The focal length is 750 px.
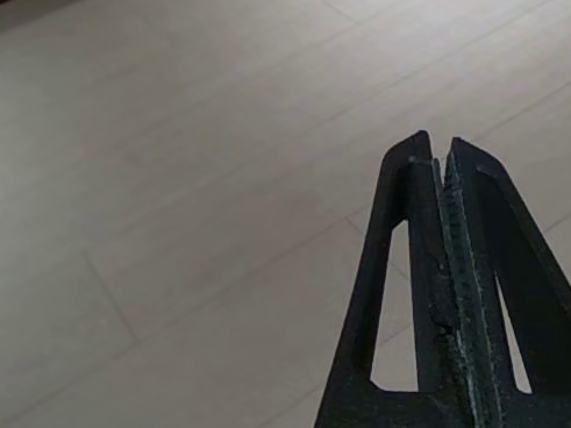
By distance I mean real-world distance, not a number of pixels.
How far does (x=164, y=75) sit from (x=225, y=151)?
265 millimetres

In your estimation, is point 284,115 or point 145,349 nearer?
point 145,349

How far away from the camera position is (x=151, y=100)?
132.4 centimetres

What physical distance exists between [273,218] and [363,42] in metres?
0.43

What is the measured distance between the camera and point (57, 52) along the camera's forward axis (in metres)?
1.50

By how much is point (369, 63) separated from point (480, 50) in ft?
0.63

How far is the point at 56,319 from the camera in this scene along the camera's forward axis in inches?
40.41

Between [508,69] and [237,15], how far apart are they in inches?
21.84

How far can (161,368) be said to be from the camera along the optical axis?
93.6cm

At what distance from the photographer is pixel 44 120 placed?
4.421 feet

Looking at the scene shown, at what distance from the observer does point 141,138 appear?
4.117 feet

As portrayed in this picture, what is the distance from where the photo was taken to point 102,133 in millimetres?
1286

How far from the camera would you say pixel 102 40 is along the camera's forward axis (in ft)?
4.93

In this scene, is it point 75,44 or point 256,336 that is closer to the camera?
point 256,336

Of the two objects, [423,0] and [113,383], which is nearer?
[113,383]

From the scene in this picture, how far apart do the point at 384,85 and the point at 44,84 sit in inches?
24.76

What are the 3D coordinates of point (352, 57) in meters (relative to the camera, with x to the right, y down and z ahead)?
(0.121, -0.273, 1.298)

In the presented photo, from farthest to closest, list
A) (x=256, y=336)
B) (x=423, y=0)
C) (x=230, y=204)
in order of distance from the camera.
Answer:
(x=423, y=0) > (x=230, y=204) > (x=256, y=336)

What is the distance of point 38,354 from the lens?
0.99m

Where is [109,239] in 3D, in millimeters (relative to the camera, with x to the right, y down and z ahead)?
(-241, 34, 1107)

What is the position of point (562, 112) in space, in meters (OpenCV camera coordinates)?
(0.420, -0.154, 1.092)

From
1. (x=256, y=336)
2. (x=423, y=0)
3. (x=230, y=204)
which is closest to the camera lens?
(x=256, y=336)

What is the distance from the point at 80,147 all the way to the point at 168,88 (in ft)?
0.60
